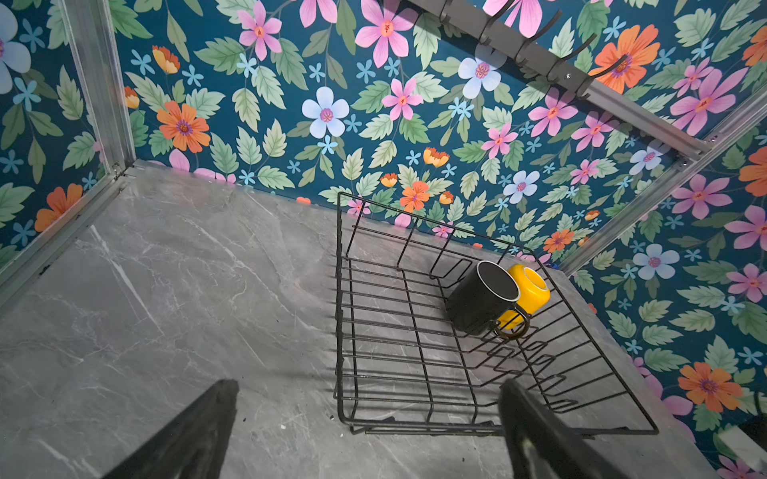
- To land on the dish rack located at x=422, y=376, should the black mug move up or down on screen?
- down
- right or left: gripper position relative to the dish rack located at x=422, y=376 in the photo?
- left
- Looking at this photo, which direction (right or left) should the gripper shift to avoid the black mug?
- left
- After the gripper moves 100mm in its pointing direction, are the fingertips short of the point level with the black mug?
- yep
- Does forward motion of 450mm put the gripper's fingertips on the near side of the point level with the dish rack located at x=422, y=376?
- nope
